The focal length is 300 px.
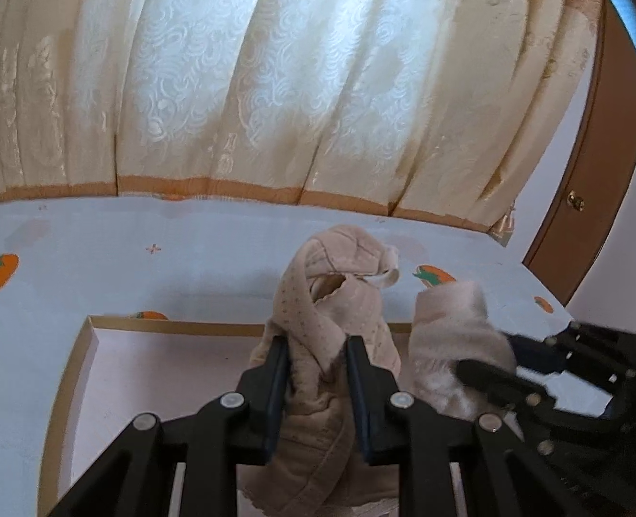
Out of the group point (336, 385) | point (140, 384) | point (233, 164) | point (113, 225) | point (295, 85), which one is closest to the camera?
point (336, 385)

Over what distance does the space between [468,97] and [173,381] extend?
57.7 centimetres

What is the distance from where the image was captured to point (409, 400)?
0.078m

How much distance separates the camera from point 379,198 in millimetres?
530

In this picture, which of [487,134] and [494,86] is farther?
[487,134]

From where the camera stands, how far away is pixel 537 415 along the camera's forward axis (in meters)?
0.094

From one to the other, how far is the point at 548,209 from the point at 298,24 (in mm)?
923

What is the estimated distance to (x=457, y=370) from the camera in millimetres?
142

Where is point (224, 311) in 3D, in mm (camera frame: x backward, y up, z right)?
(-260, -49, -87)

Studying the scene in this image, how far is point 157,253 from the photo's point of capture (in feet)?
1.000

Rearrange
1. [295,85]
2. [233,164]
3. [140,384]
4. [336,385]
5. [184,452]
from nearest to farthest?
1. [184,452]
2. [336,385]
3. [140,384]
4. [295,85]
5. [233,164]

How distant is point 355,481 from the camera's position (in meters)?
0.087

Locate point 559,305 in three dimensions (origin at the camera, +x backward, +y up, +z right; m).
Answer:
(-0.441, -0.089, 0.491)

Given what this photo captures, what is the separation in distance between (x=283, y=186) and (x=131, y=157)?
0.842 feet

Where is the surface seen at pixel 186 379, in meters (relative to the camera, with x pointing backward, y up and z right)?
(-0.187, -0.088, -0.097)

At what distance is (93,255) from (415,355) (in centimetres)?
34.5

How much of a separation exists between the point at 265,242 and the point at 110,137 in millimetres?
298

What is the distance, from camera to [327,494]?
8.4cm

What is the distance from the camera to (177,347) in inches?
8.12

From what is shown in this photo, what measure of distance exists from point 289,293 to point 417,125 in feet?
1.483

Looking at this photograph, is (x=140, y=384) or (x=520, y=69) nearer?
(x=140, y=384)

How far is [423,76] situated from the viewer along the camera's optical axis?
1.281 feet

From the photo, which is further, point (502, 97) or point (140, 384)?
point (502, 97)
